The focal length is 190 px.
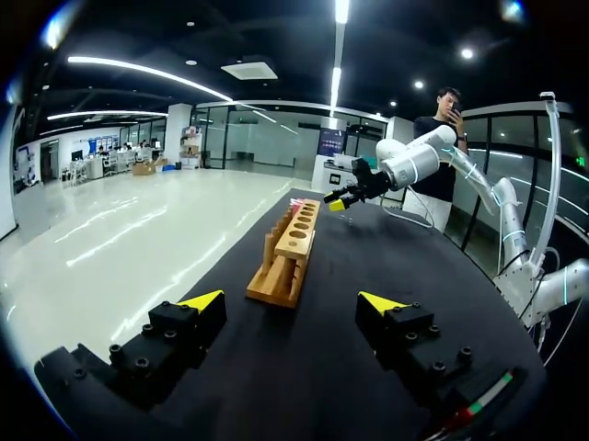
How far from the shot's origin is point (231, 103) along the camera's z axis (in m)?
4.919

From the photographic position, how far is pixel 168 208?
103.75 inches

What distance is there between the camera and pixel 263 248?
1.266 ft

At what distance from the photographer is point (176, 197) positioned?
315.2cm

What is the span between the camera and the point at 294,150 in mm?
5552

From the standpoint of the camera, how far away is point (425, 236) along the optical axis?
0.588 meters

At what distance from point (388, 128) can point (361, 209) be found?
4.826 metres

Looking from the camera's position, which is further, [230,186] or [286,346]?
[230,186]

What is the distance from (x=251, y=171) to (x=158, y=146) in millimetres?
3440

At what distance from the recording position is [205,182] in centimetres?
408.5

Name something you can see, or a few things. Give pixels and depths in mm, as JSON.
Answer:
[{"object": "rack", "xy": [291, 249], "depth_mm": 222}]

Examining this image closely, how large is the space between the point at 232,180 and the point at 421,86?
180.08 inches

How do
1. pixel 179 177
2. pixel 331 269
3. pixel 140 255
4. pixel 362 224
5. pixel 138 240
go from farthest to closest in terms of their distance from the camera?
pixel 179 177 → pixel 138 240 → pixel 140 255 → pixel 362 224 → pixel 331 269

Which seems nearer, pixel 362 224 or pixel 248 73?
pixel 362 224

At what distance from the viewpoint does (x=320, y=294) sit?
275mm

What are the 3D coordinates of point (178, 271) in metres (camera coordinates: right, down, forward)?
(-1.005, 0.394, 1.355)

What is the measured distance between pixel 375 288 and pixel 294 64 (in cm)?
385.8

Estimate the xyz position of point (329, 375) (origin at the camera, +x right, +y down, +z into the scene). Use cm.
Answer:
(3.0, 15.2, 14.9)
